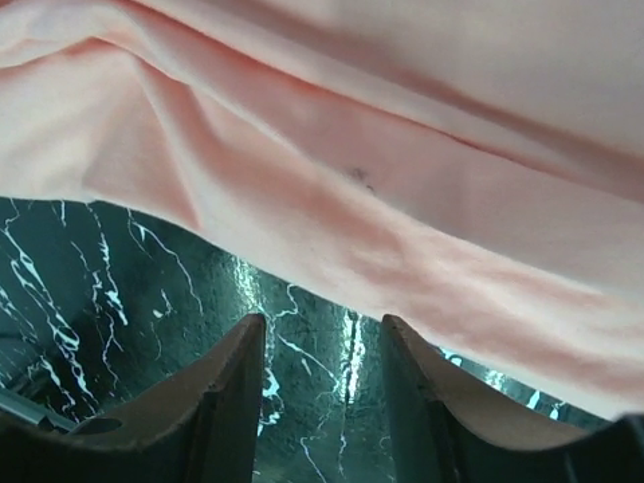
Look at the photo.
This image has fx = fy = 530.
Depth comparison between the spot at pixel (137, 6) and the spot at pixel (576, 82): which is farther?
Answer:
spot at pixel (137, 6)
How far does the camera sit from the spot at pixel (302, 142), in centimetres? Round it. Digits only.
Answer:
17
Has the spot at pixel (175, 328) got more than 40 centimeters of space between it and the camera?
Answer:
no
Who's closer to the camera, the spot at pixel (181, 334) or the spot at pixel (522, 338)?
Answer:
spot at pixel (522, 338)
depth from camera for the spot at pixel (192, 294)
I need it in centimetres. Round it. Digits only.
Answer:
26
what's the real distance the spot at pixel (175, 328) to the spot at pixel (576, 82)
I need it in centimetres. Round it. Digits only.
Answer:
23
